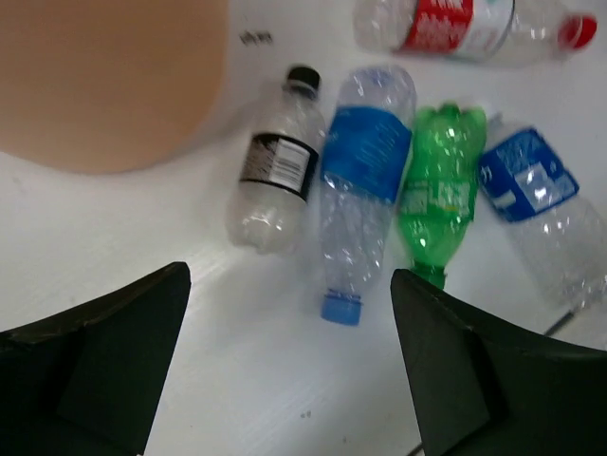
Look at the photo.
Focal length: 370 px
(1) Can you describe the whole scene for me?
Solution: Several plastic bottles lie on a white surface, most of them clear and one of them green, with labels and caps in different colours. Two dark gripper fingers reach in from the bottom of the view, and a large, blurry tan object fills the upper left corner.
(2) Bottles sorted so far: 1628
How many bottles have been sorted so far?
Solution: So far, 1628 bottles have been sorted.
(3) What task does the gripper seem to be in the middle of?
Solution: It seems to be picking up or sorting plastic bottles.
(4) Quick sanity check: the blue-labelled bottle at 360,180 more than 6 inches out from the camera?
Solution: yes
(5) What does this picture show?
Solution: It shows a gripper's view of a group of plastic bottles lying on a white surface.
